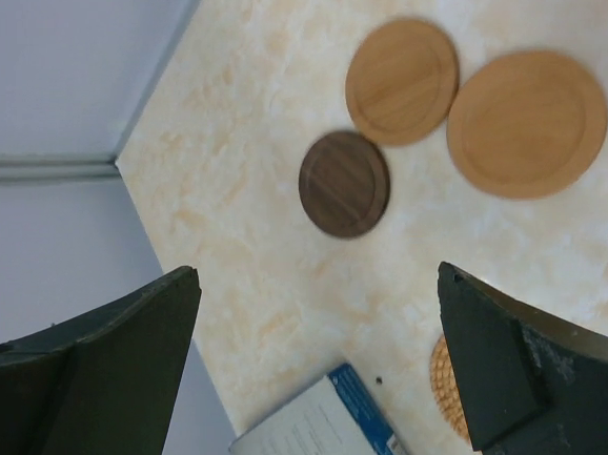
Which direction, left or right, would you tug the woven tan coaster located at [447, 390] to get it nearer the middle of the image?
Left.
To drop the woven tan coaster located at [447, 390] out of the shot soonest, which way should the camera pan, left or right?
Left.
